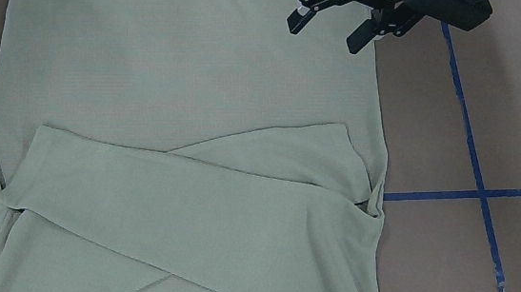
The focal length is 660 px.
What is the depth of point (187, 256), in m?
0.797
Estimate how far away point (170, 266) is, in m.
0.788
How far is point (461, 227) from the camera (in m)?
0.841
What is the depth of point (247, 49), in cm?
92.9
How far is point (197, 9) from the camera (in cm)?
95.1
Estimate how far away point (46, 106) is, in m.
0.882
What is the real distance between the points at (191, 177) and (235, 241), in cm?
9.9
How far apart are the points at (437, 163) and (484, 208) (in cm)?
8.1
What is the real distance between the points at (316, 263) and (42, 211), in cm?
34.2
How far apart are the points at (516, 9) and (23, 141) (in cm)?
73.4
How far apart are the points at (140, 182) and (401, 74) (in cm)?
39.5
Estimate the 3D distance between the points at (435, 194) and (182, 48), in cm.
39.2
